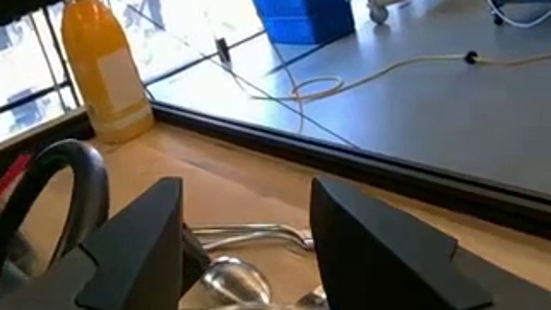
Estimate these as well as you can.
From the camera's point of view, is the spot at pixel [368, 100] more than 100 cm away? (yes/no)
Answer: yes
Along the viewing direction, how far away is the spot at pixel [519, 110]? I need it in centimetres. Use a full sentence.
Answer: Measured from the camera, the spot at pixel [519, 110] is 238.6 cm away.
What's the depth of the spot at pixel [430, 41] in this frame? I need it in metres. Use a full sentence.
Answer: From where the picture was taken, the spot at pixel [430, 41] is about 3.401 m away.
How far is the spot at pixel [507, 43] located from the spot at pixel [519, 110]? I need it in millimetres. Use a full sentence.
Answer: The real-world distance between the spot at pixel [507, 43] and the spot at pixel [519, 110] is approximately 819 mm.
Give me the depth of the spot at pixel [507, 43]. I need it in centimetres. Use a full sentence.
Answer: Relative to the camera, the spot at pixel [507, 43] sits at a depth of 305.9 cm.
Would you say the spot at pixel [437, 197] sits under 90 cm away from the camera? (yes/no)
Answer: yes
